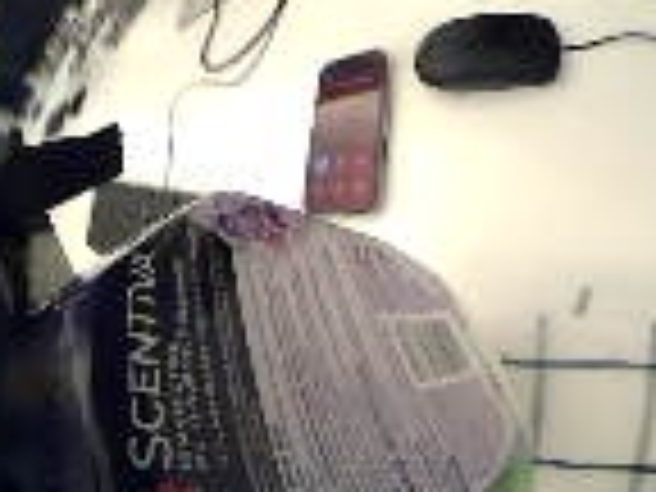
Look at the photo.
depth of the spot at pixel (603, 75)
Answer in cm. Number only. 16.8
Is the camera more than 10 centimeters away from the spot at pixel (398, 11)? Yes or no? yes
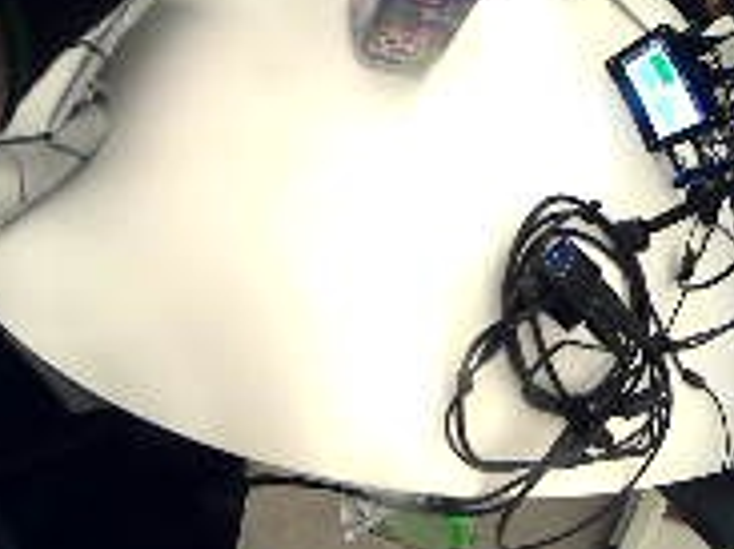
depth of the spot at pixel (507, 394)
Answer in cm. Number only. 18.9
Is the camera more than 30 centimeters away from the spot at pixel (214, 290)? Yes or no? no
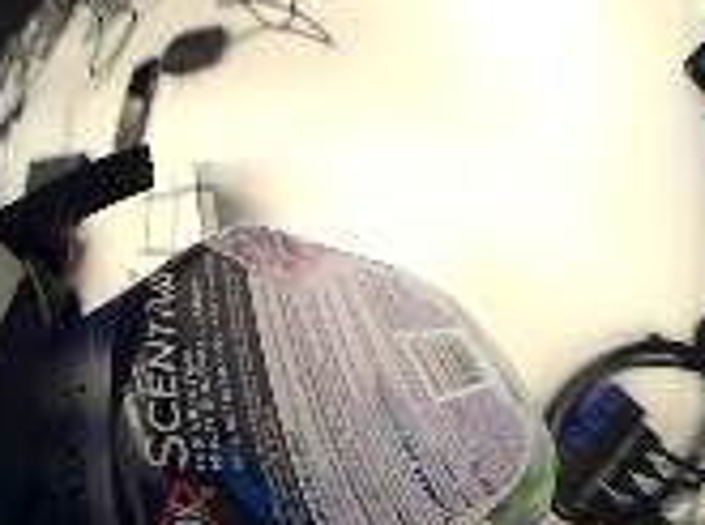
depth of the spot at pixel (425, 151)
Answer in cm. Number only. 25.2
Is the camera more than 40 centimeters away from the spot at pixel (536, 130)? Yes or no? no
